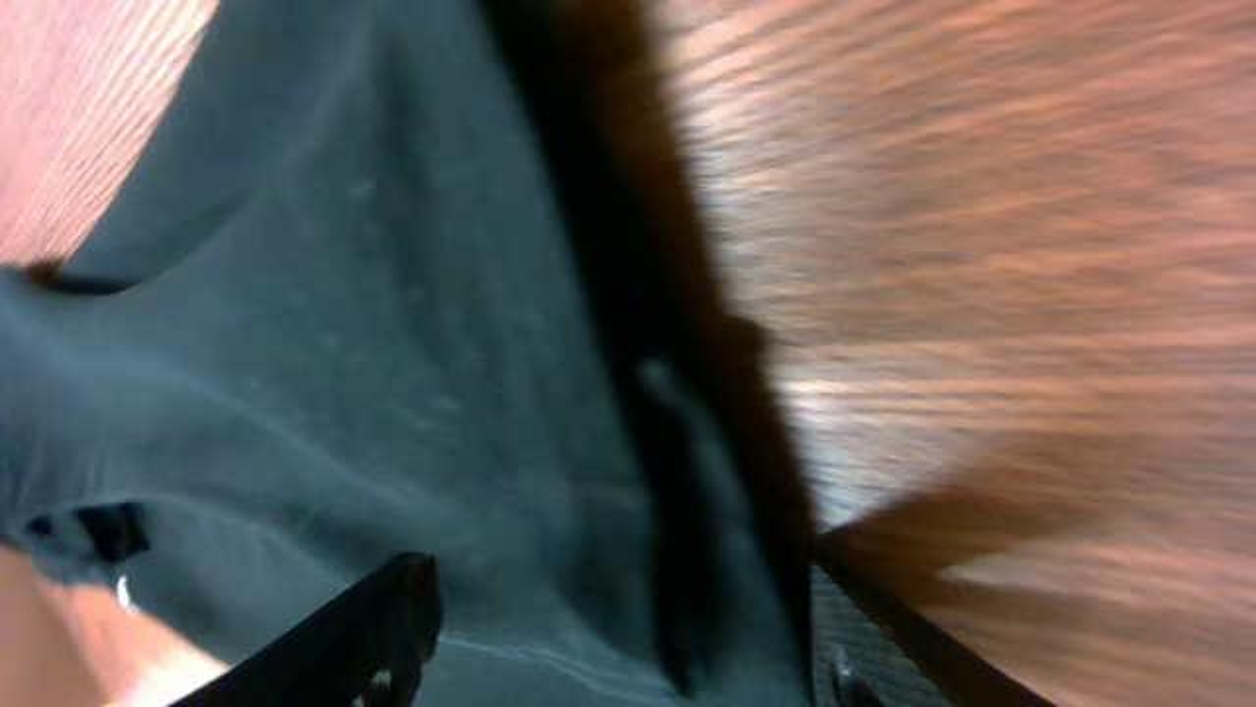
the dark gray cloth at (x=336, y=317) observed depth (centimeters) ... 13.4
